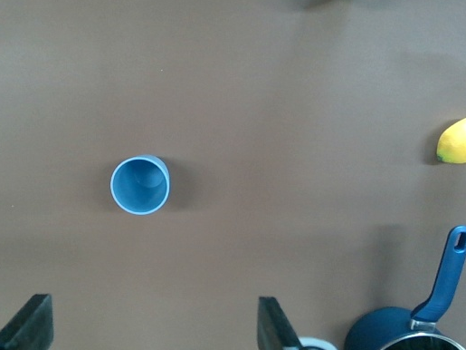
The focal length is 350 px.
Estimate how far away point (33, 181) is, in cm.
58.2
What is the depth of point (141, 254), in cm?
59.9
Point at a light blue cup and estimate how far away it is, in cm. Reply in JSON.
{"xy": [139, 180], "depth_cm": 57.3}
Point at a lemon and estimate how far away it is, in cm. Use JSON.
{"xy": [453, 141], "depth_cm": 50.8}
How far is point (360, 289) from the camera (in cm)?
59.7
